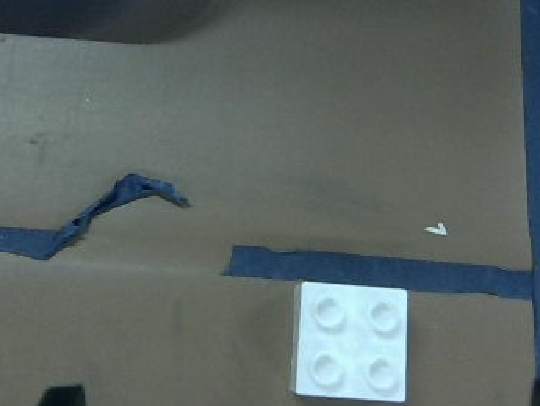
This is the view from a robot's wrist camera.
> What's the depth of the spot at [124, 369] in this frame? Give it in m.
0.23
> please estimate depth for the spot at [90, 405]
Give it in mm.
226
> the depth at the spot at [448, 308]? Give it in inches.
9
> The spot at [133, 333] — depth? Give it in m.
0.23
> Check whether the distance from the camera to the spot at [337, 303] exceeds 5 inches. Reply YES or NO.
YES.
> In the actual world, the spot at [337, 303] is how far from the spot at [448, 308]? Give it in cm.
4
